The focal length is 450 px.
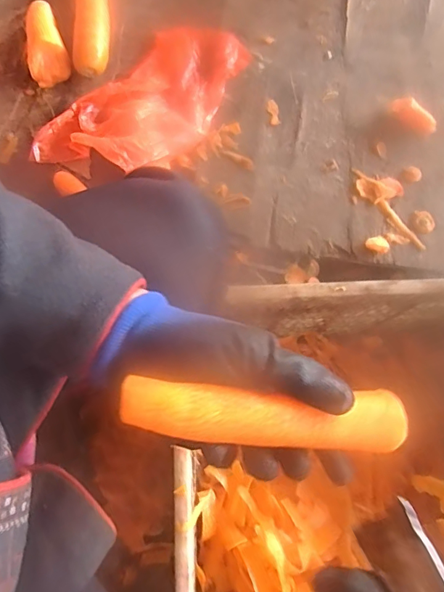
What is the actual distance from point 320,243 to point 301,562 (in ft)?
1.116

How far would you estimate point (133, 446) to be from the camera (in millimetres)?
712

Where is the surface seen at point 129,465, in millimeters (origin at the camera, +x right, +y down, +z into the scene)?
(-144, 264, 707)

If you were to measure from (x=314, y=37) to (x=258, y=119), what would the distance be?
0.141 metres

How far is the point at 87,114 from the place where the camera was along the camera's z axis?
53.7 cm

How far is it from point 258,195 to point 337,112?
148mm

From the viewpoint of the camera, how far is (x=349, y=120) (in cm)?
55.8

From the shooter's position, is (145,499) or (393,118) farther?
(145,499)

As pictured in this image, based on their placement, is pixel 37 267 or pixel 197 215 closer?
pixel 37 267

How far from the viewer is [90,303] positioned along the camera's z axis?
0.271 metres

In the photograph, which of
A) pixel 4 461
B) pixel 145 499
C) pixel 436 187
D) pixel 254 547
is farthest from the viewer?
pixel 145 499

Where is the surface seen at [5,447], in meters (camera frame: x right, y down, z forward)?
(-0.125, 0.088, 0.262)

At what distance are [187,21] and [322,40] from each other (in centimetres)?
17.5

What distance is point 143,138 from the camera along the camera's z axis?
477 millimetres

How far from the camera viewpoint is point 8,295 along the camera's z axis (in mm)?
267

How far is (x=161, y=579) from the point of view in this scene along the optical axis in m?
0.704

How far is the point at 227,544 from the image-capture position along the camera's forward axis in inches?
20.32

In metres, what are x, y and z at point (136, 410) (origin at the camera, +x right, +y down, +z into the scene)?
(-0.047, 0.063, 0.249)

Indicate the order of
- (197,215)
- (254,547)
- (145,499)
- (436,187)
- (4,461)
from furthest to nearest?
(145,499) > (436,187) > (254,547) > (197,215) > (4,461)

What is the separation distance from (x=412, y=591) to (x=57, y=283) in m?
0.263

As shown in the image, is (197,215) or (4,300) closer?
(4,300)

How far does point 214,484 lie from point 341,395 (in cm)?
34.8

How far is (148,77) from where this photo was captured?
56.2 cm
